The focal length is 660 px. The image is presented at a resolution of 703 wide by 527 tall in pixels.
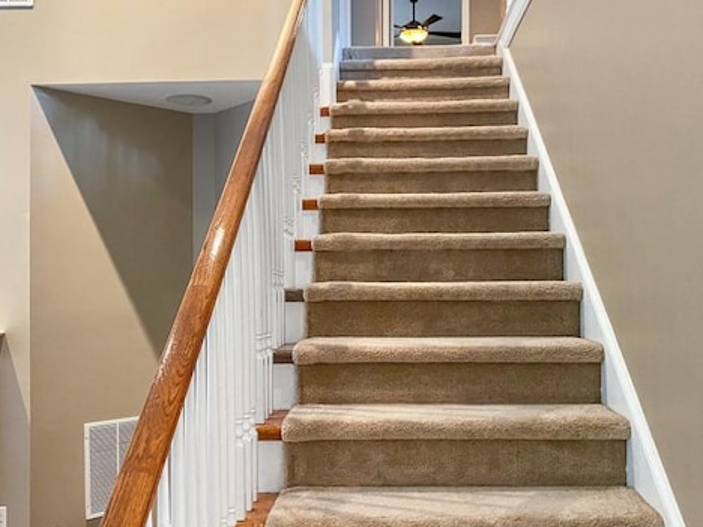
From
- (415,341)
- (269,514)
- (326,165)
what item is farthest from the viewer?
(326,165)

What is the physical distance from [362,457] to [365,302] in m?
0.57

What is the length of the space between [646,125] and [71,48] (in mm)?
3105

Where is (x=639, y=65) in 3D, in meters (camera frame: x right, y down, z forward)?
(0.72, -0.50, 1.62)

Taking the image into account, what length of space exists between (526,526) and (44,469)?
312 cm

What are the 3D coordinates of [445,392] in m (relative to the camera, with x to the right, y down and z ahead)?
(0.28, 0.38, 1.93)

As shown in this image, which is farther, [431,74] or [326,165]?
[431,74]

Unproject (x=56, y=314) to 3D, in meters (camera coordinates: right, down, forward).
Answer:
(-1.66, 0.29, 3.82)

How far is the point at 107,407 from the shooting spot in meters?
3.99

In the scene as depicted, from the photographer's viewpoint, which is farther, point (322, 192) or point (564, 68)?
point (322, 192)

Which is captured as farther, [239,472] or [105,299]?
[105,299]

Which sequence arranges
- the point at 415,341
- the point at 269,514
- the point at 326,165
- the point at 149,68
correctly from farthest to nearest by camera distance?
1. the point at 149,68
2. the point at 326,165
3. the point at 415,341
4. the point at 269,514

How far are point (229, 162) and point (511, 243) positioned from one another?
8.76ft

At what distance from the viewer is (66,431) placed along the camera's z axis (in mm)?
3837

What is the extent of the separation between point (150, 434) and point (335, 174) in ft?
6.19

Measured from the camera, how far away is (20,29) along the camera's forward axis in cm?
361

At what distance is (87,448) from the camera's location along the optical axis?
390cm

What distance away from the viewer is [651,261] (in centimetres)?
159

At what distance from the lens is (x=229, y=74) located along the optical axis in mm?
3544

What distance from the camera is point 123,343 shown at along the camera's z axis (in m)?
4.08

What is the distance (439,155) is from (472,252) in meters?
0.79

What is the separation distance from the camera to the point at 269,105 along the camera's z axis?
1814mm

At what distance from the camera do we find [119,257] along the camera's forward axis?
161 inches
